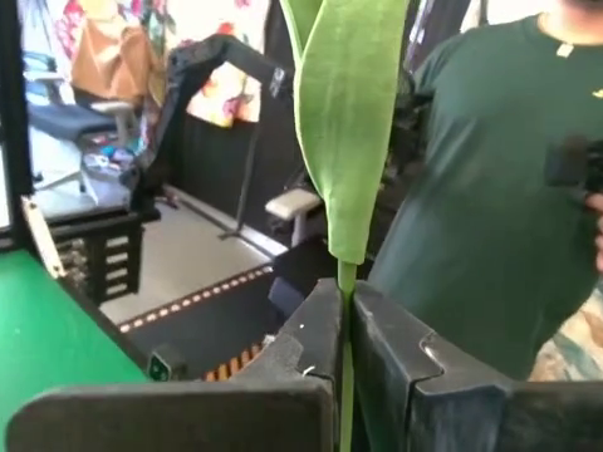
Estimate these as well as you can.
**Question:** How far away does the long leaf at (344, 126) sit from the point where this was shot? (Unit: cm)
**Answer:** It's 8.9 cm away.

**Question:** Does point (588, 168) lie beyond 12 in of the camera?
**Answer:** Yes.

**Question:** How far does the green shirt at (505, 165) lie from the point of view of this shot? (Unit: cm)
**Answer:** The camera is 50.0 cm from the green shirt at (505, 165).

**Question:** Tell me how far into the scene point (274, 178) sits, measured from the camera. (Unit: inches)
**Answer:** Close to 104.1 in.

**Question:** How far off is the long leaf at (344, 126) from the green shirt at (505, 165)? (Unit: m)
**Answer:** They're about 0.481 m apart.

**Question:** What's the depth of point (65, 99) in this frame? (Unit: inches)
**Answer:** Maybe 110.6 in.

